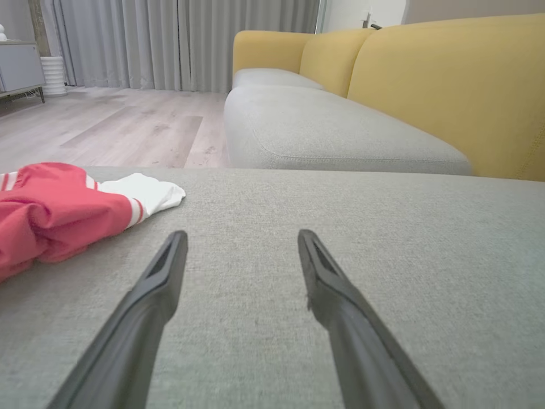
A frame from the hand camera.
**What is the distance between the camera and the spot at [220, 44]? Roughly is fine.**
11 ft

**Tell me which of the spot at [185, 79] and the spot at [188, 145] sits nearer to the lens.**
The spot at [188, 145]

**Tell me the distance from the viewpoint to the spot at [146, 26]. Roughly is fine.**
10 ft

**What's the depth of the spot at [210, 86] in this frame? Roughly is fine.**
11 ft

